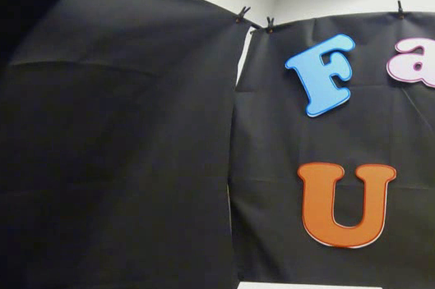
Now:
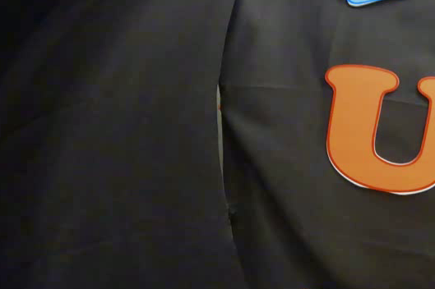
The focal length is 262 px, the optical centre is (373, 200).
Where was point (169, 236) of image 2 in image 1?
[194, 283]
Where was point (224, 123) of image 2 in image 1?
[232, 206]
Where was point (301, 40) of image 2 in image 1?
[278, 146]
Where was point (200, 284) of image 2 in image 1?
out of view
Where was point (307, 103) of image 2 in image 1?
[287, 190]
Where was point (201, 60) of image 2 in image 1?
[213, 160]
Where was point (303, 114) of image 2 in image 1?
[285, 198]
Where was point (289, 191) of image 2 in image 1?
[280, 252]
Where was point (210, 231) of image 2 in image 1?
[224, 282]
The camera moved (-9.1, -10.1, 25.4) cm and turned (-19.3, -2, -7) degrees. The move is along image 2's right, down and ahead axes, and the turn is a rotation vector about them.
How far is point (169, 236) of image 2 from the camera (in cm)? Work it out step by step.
In image 1: (194, 283)
Lens distortion: too large to triangulate
Depth by eye ≈ 46.5 cm
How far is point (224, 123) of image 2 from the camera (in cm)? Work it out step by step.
In image 1: (232, 206)
Lens distortion: too large to triangulate
Depth by eye ≈ 53.4 cm
